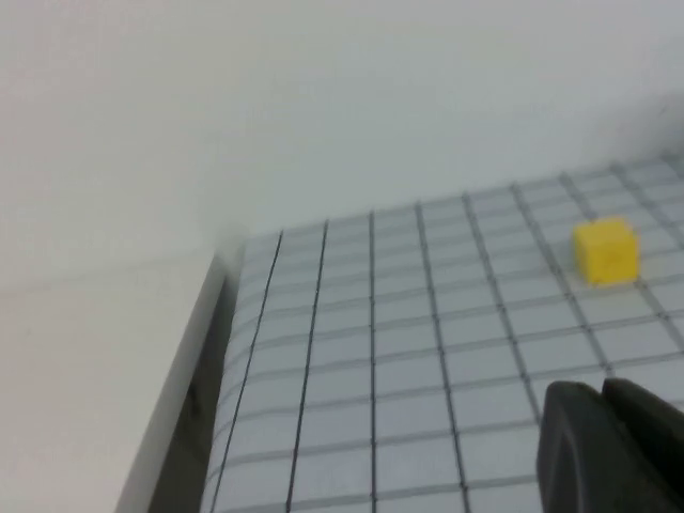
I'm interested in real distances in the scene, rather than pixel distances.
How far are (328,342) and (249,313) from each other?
3.81 inches

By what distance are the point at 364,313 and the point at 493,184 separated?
23.2 centimetres

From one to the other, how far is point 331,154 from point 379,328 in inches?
8.74

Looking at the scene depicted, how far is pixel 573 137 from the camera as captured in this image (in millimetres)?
630

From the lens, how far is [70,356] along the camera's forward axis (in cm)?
55.6

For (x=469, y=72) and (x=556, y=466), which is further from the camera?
(x=469, y=72)

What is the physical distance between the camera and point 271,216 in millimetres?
666

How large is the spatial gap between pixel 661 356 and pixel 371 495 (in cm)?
19.2

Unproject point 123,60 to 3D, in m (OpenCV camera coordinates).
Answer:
(-0.200, -0.182, 0.592)

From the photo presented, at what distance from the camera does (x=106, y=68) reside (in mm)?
595

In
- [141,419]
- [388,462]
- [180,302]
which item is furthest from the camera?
[180,302]

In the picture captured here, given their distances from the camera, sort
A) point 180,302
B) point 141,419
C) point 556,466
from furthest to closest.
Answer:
1. point 180,302
2. point 141,419
3. point 556,466

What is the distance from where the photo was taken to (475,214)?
61.0 cm

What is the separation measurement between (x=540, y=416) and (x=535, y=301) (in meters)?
0.117

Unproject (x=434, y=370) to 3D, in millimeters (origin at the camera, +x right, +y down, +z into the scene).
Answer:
(59, 71, 426)

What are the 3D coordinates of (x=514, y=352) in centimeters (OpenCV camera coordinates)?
(11.0, 5.9, 42.4)

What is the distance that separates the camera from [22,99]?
0.607m

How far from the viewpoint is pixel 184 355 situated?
1.777 feet

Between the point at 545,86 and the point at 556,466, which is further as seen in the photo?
the point at 545,86

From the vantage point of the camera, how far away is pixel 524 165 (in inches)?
25.27

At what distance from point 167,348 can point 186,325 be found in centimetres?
3.5

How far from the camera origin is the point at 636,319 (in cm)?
42.6

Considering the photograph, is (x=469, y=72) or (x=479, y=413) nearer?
(x=479, y=413)
